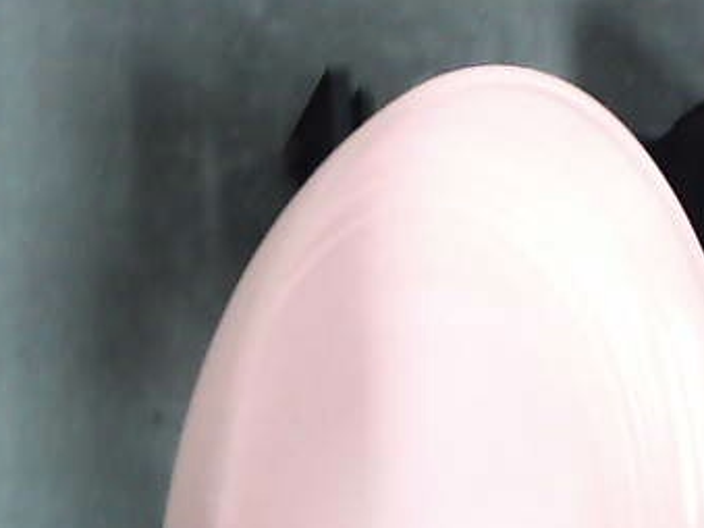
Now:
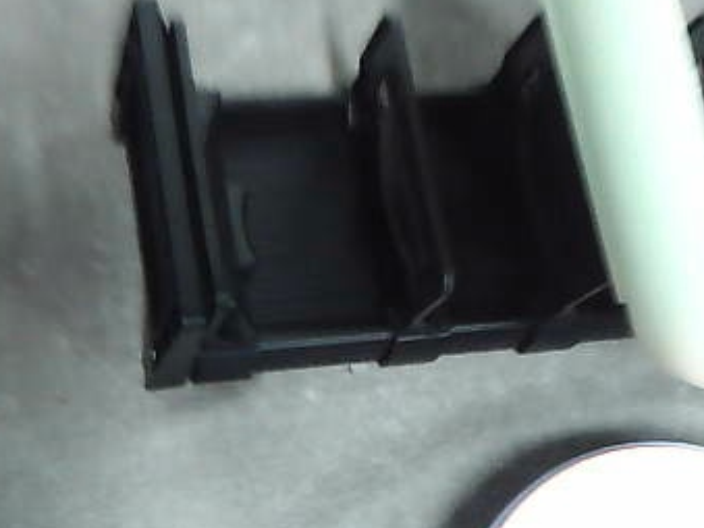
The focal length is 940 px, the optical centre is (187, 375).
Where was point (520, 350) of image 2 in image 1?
hidden
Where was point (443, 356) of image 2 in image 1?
hidden
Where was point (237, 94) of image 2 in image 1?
hidden
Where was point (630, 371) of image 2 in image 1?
out of view
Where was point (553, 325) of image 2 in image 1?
hidden
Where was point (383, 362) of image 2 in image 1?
hidden
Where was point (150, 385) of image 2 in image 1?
hidden
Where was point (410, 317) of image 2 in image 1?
hidden
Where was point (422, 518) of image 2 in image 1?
out of view
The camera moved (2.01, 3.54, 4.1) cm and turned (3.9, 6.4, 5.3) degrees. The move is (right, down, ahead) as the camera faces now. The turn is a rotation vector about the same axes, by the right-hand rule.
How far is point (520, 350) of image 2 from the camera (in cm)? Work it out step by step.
In image 1: hidden, so can't triangulate
Depth by eye ≈ 40.3 cm
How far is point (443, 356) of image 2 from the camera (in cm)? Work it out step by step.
In image 1: hidden, so can't triangulate
Depth by eye ≈ 39.9 cm
